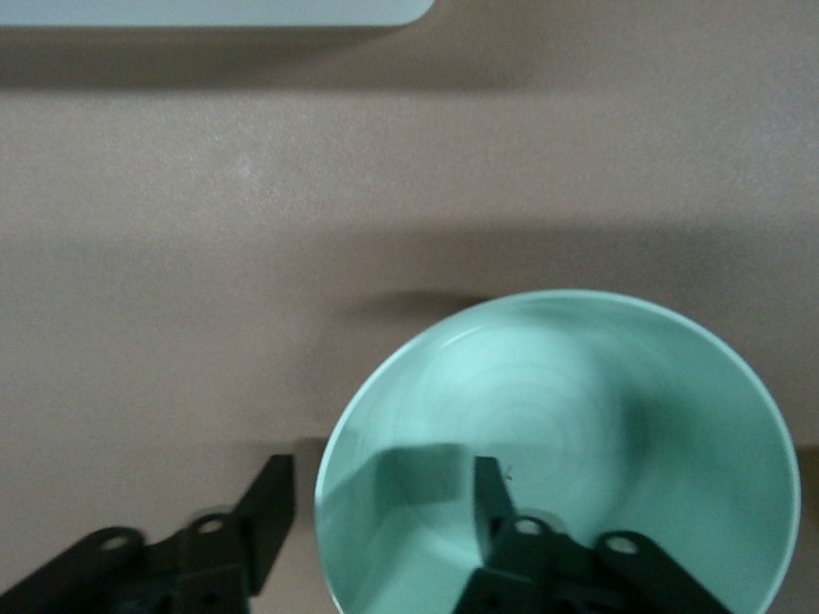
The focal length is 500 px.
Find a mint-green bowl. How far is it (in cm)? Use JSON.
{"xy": [623, 421], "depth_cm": 16.4}
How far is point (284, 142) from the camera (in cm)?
14.8
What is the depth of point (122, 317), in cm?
15.9
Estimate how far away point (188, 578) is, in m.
0.09
